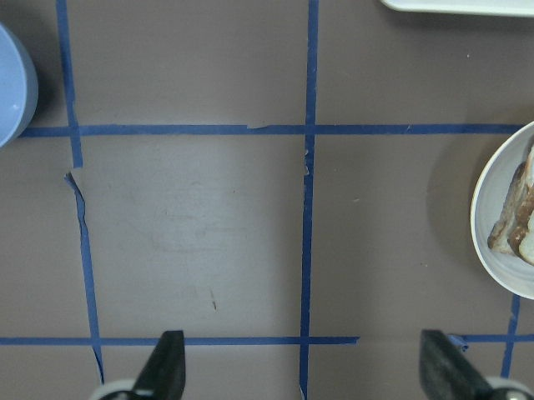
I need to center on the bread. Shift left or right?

Hmm, right.

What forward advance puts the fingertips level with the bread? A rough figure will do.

23 cm ahead.

